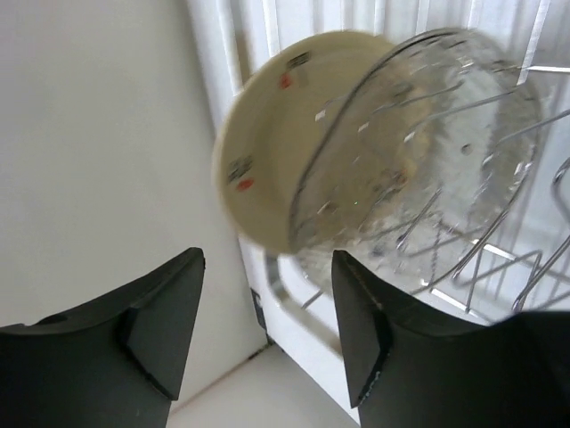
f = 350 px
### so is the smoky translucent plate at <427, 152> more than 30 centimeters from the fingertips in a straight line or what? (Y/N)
N

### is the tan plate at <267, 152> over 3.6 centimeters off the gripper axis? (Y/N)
N

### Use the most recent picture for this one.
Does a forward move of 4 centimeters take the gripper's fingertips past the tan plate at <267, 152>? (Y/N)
N

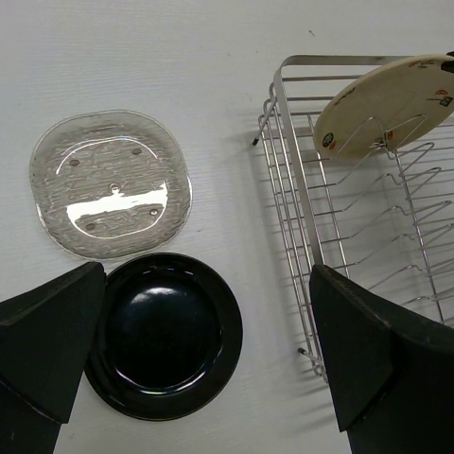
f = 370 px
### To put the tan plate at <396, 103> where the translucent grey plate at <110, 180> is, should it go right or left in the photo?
left

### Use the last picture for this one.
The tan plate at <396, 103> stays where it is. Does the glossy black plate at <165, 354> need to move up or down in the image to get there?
up

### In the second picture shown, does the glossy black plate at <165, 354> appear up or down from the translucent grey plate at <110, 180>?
down

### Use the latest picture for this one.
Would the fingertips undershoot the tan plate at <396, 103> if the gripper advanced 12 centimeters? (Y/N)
Y

